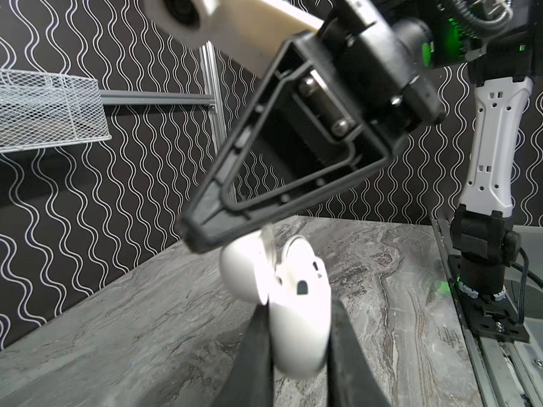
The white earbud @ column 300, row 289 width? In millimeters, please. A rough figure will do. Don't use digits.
nineteen millimetres

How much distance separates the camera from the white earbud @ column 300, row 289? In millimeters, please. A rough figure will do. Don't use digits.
seventy-nine millimetres

